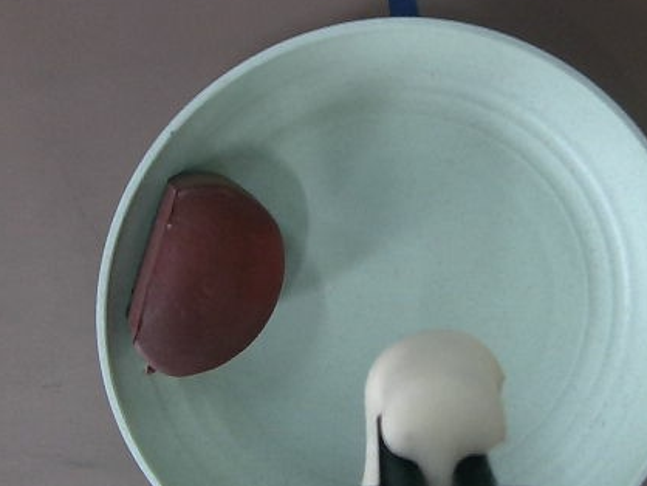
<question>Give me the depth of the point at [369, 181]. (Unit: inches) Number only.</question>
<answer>9.8</answer>
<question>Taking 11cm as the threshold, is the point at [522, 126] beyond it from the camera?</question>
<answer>Yes.</answer>
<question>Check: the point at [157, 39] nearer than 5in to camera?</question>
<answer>No.</answer>
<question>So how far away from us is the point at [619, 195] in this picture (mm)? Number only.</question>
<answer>237</answer>
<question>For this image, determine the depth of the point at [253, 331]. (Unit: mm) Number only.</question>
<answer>229</answer>
